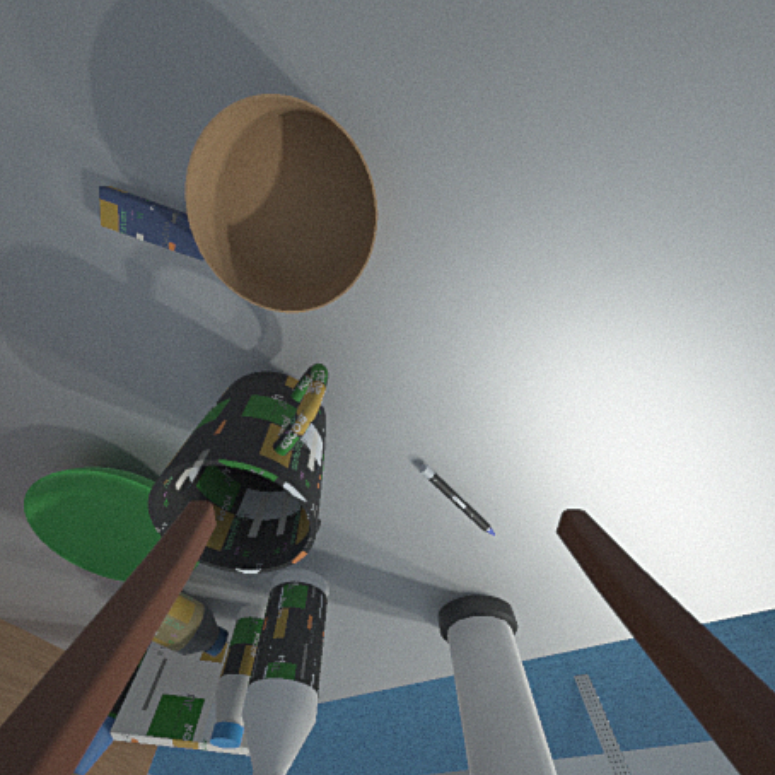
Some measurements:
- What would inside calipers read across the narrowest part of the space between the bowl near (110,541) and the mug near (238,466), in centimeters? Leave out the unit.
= 6.3
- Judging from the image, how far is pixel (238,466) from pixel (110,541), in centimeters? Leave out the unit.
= 29.3
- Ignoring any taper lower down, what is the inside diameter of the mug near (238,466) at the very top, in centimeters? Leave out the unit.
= 8.9
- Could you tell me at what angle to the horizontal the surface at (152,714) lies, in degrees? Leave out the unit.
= 90
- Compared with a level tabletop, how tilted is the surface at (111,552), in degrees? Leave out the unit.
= 41
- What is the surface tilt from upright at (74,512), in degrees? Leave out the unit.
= 58
